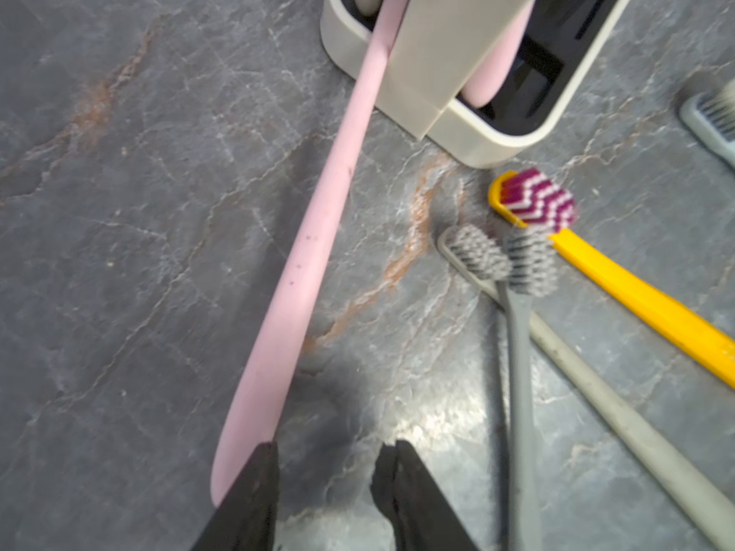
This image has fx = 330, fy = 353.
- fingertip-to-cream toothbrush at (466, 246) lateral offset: Right: 4 centimetres.
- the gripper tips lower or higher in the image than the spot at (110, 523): Higher.
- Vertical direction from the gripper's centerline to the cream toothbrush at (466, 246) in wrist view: Up.
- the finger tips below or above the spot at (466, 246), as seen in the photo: Below.
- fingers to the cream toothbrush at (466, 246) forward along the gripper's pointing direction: 3 centimetres.
